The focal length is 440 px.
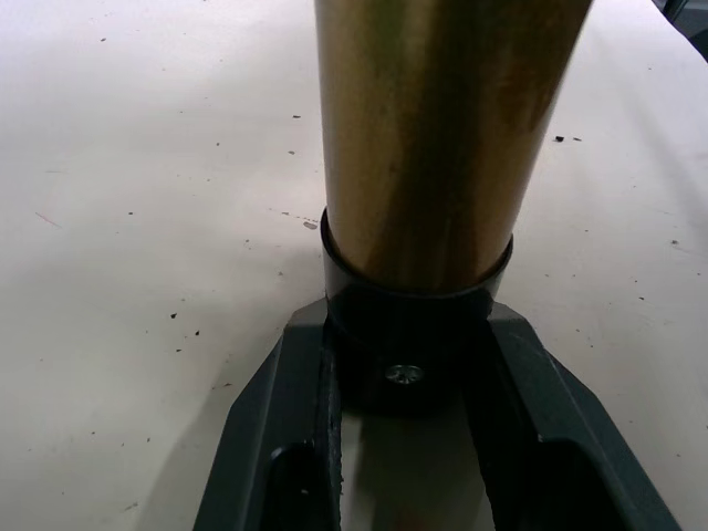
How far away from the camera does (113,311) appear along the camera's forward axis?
0.108 meters

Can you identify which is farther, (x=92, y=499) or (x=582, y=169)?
(x=582, y=169)

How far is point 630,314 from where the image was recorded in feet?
0.359

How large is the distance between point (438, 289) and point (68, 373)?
86 mm

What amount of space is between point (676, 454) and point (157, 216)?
0.142 metres

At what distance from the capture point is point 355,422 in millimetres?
88

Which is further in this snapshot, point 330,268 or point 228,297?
point 228,297

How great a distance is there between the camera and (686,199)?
0.142m

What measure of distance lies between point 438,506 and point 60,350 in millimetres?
90

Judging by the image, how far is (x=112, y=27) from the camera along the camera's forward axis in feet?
0.756

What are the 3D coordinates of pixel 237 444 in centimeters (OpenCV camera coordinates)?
(-1.7, 2.5, 6.1)

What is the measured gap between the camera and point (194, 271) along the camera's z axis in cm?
11.7

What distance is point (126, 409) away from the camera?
0.091 metres

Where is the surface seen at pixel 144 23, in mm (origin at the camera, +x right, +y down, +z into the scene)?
(-114, -129, 234)

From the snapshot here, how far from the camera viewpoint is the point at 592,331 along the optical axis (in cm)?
10.6

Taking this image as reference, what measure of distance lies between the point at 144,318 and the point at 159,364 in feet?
0.048
